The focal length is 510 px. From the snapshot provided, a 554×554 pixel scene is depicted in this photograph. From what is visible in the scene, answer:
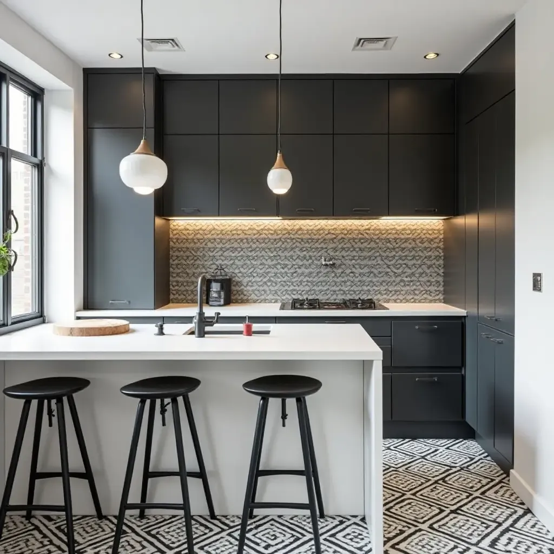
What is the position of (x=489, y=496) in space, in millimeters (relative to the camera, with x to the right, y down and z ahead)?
(1220, 1258, 2945)

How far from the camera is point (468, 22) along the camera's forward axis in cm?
317

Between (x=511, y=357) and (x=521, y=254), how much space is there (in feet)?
2.04

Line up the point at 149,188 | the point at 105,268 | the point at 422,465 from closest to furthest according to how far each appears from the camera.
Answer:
the point at 149,188 → the point at 422,465 → the point at 105,268

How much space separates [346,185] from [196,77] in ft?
4.88

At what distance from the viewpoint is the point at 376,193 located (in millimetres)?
4141

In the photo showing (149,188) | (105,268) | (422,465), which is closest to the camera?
(149,188)

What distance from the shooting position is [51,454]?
2684 millimetres

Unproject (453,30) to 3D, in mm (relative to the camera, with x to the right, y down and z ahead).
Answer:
(1127, -1575, 3277)

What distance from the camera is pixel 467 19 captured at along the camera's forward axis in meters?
3.12

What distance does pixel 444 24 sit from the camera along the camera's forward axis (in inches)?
126

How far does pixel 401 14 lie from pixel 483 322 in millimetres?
2038

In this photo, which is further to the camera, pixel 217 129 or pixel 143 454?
pixel 217 129

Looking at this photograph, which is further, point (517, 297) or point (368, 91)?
point (368, 91)

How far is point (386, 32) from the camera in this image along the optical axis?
3.33 m

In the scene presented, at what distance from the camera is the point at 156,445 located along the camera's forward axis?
105 inches

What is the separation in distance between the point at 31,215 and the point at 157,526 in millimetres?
2399

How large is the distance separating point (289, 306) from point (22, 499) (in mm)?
2295

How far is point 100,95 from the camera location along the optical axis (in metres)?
4.03

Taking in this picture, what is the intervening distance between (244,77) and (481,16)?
71.4 inches

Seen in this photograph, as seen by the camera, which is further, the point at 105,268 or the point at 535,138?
the point at 105,268

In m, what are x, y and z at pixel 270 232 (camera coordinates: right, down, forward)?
(-0.06, -0.40, 4.58)

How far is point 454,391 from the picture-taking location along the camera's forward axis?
3.88m
